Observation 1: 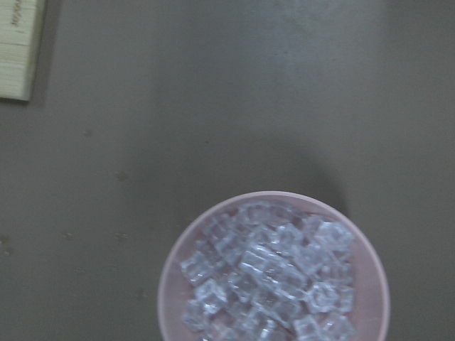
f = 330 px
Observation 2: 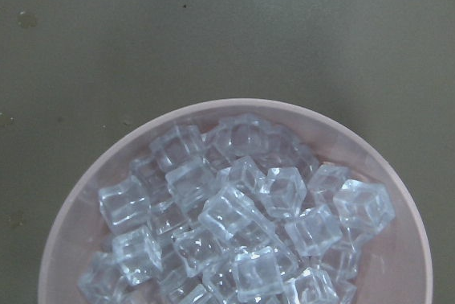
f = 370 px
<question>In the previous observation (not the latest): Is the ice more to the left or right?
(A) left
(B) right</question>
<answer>B</answer>
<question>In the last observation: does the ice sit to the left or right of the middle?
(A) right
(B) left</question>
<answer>B</answer>
